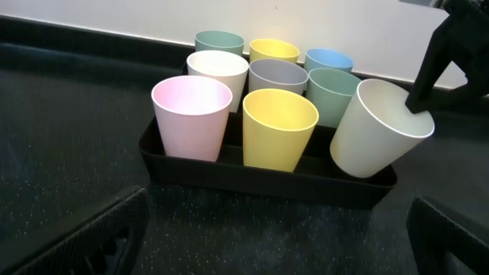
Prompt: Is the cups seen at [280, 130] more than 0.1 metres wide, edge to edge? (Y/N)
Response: N

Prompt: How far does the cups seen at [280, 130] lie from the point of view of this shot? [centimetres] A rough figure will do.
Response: Roughly 25 centimetres

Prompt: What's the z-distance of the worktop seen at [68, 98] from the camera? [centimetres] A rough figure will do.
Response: Roughly 39 centimetres

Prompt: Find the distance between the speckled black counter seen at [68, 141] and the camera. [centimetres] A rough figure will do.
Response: Roughly 32 centimetres

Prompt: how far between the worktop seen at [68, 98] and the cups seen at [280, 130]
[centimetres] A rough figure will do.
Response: Roughly 33 centimetres

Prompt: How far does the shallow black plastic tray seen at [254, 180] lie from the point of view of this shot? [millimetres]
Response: Roughly 276 millimetres

